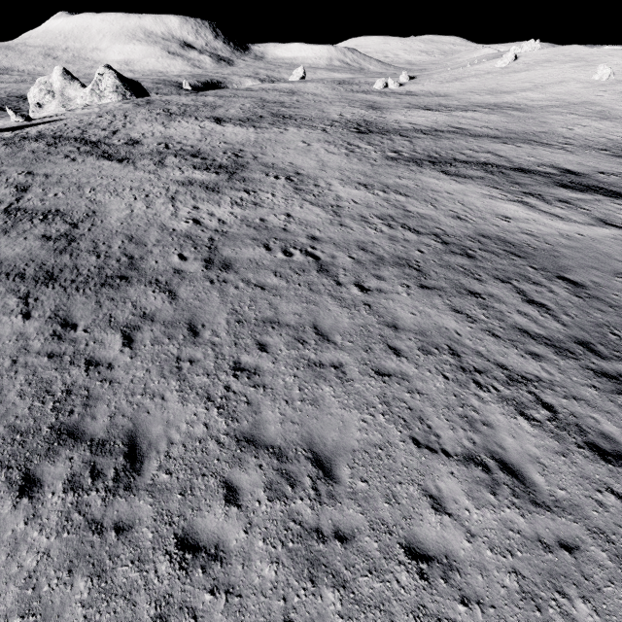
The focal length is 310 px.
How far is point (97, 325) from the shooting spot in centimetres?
1008

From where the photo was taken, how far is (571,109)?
4912 centimetres

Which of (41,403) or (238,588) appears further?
(41,403)

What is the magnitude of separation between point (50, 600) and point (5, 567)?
1104 millimetres

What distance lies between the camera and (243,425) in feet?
24.4

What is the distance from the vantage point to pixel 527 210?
1877 cm

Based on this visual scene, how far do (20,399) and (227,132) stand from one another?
36.1m

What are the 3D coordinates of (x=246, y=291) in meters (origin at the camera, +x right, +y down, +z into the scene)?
(-2.43, -0.75, 11.71)

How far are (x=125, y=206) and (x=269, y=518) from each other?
1846cm

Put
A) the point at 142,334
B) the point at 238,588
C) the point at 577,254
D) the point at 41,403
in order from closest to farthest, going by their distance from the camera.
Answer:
the point at 238,588 < the point at 41,403 < the point at 142,334 < the point at 577,254

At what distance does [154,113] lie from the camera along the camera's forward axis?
1786 inches

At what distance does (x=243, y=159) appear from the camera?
2653 cm

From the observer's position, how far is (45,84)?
5788cm

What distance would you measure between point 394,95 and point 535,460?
81.6 metres

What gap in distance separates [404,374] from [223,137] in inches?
1357

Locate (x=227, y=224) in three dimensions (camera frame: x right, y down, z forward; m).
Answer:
(-4.37, -4.57, 16.34)

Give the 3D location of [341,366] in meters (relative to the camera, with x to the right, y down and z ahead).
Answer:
(0.88, 1.60, 8.92)

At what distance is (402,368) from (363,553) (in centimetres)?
461

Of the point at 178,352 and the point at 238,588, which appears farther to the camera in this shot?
the point at 178,352

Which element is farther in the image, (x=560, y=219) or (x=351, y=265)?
(x=560, y=219)

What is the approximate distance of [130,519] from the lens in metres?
5.89

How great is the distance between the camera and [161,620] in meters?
4.85

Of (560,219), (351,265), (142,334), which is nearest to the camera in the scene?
(142,334)
